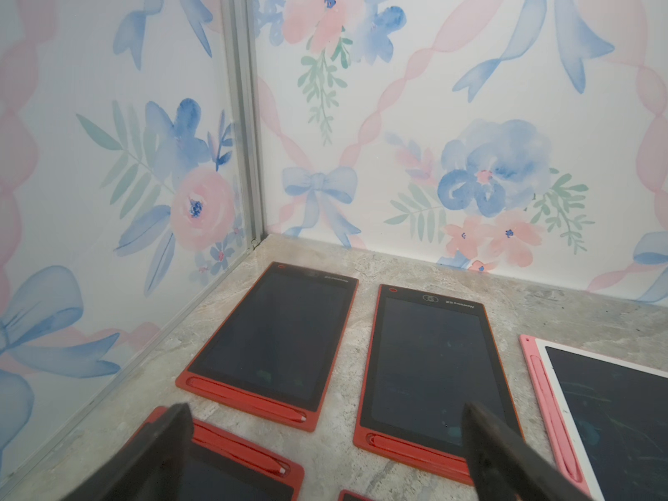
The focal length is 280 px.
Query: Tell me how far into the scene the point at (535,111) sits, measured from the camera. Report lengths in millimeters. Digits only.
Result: 387
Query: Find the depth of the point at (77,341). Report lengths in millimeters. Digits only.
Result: 277
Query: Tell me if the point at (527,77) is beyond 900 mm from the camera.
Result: no
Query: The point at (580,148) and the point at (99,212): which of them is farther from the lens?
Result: point at (580,148)
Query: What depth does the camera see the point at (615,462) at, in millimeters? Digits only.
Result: 233
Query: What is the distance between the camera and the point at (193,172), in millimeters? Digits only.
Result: 402
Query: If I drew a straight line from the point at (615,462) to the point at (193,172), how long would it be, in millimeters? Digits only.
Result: 538
